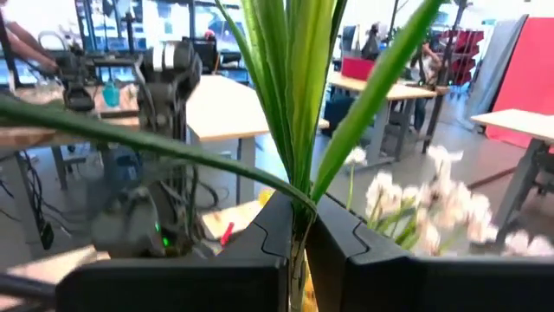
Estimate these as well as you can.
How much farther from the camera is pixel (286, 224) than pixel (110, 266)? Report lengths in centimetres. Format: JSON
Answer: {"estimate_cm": 3.9}
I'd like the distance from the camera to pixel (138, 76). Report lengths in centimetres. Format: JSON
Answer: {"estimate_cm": 39.6}
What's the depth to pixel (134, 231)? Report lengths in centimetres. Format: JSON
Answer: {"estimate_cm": 28.0}
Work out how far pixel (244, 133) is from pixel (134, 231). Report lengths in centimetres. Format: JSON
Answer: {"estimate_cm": 107.2}
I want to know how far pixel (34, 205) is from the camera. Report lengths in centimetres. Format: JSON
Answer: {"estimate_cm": 120.0}
